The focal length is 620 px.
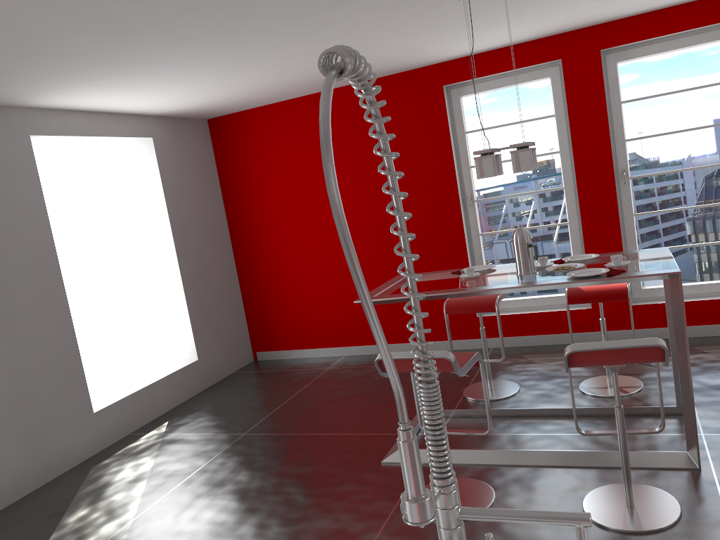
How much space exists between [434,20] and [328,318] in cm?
326

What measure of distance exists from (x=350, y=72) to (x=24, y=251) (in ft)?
14.0

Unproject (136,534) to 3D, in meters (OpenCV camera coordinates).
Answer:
(-1.21, 1.43, 3.38)

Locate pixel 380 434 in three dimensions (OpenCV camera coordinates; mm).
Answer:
(139, 1103, 4170)

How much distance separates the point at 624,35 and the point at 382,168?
2266mm

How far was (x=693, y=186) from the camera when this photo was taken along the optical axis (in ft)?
16.5

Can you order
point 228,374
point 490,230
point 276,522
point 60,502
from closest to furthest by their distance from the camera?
point 276,522, point 60,502, point 490,230, point 228,374

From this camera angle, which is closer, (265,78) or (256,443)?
(256,443)

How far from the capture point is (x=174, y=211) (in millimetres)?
5827

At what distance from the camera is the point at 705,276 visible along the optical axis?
16.7ft

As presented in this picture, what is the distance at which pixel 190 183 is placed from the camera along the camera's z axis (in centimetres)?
610

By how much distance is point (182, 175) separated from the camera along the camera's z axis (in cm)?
600

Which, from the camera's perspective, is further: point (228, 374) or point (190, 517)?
point (228, 374)

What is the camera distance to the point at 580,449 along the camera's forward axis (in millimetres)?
3490

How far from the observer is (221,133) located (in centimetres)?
642

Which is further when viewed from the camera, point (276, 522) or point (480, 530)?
point (276, 522)

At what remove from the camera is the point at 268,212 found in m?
6.38

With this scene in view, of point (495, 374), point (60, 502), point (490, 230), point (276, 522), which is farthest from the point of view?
point (490, 230)

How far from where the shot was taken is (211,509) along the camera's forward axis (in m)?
3.52

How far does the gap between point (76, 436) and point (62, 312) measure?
0.92m

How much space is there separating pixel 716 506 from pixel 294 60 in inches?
144

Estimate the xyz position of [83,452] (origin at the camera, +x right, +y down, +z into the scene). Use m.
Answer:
(-2.05, 1.35, 4.62)

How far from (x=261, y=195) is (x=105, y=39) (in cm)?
322
